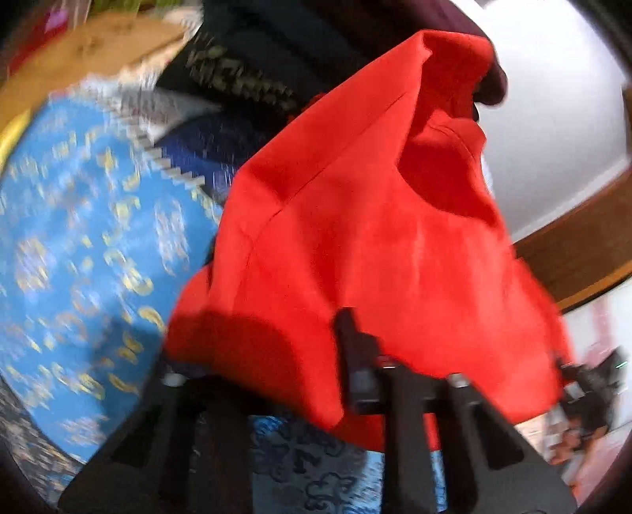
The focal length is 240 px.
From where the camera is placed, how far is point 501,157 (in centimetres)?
116.3

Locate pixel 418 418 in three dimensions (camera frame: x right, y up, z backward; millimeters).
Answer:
(30, -48, -55)

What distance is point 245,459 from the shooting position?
4.2 cm

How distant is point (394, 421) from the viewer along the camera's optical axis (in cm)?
5.5

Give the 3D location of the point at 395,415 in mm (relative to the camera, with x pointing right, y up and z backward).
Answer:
(23, -47, -57)

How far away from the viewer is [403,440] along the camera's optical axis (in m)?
0.05

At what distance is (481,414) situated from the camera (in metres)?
0.05

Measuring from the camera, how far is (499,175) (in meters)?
1.29

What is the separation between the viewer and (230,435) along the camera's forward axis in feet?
0.16

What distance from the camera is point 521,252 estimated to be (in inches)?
60.03
